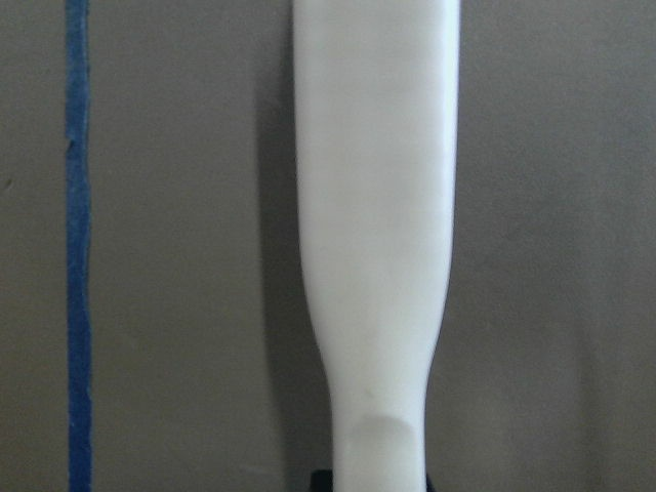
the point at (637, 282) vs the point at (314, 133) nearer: The point at (314, 133)
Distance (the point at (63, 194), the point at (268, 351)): 4.1 in
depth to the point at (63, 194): 7.5 in
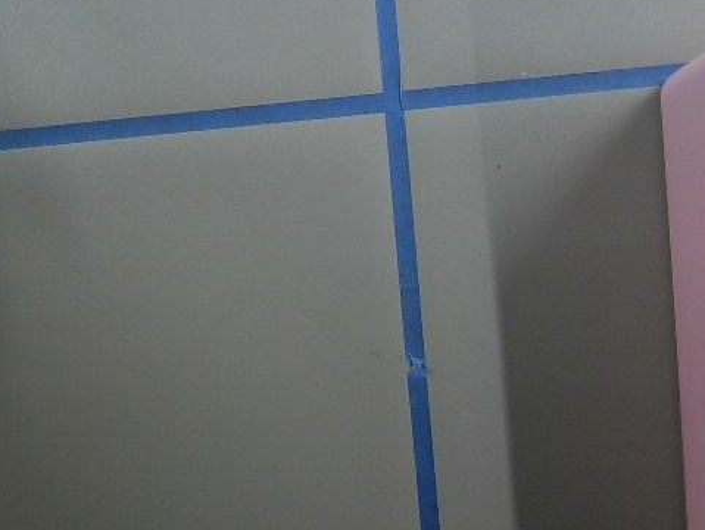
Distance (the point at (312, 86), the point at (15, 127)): 6.2 in
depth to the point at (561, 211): 13.7 in
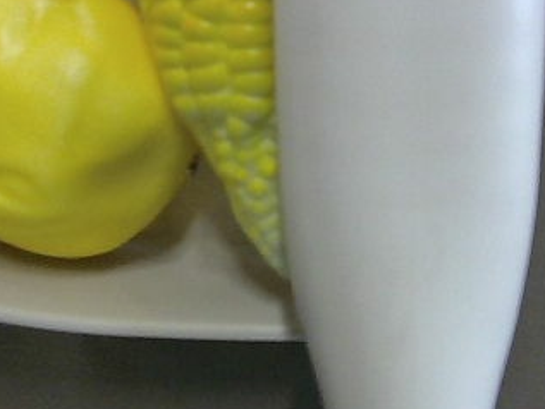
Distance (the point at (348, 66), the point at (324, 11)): 0.4 in
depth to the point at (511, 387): 7.3 in
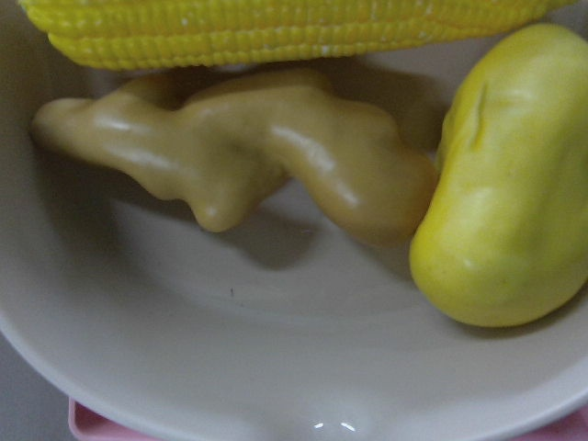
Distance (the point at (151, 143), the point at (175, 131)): 0.3 in
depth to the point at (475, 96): 4.8 in
